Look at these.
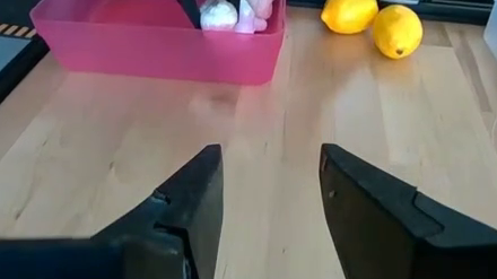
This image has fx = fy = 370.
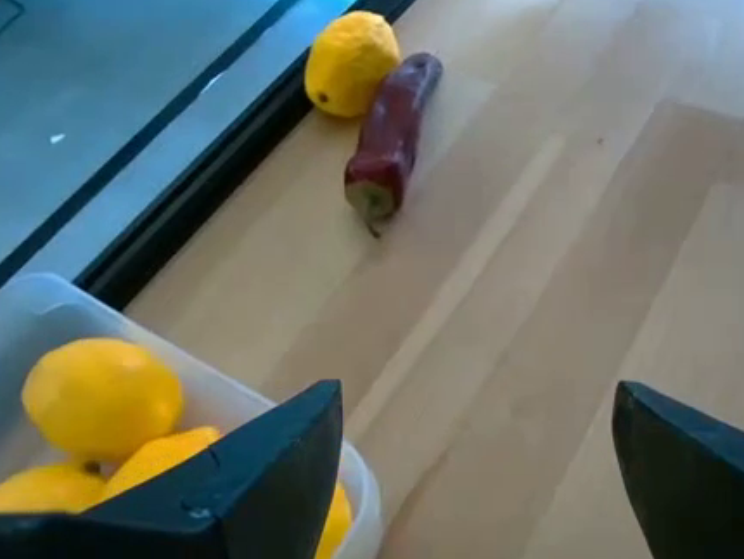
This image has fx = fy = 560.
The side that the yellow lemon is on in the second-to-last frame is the right.
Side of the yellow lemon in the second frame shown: left.
